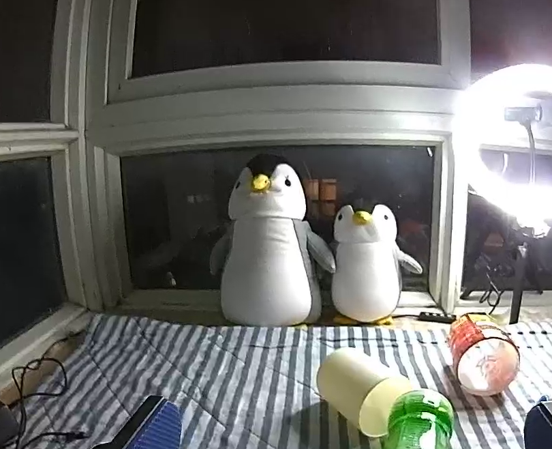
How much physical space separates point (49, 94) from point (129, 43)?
0.194 metres

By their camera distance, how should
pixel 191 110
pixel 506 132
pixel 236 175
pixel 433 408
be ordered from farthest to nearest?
pixel 236 175
pixel 191 110
pixel 506 132
pixel 433 408

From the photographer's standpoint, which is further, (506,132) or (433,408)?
(506,132)

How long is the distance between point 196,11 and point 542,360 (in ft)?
2.877

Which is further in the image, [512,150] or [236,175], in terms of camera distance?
[236,175]

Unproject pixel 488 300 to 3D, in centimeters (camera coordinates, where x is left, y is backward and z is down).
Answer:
(-42.4, -75.2, 14.7)

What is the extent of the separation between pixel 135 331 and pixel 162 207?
0.290 m

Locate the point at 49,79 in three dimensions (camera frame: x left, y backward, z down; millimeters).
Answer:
(480, -746, -307)

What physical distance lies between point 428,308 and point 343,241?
0.763 ft

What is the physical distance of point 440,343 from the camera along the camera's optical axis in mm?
601

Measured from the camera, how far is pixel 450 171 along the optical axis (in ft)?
2.349

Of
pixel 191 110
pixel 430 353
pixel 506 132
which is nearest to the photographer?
pixel 430 353

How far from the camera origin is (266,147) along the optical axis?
31.74 inches

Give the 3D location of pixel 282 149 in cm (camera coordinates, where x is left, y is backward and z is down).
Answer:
(-1.0, -80.3, -14.4)

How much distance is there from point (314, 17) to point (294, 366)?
2.002ft

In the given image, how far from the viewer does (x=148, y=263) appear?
911 millimetres

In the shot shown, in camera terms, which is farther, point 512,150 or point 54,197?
point 54,197

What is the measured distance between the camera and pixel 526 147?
654mm

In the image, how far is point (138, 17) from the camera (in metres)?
0.775

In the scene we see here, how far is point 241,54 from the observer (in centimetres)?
75.6

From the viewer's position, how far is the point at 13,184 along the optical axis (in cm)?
67.3

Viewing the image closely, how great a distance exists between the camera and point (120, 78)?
78.4cm

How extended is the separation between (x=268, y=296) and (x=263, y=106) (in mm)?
336
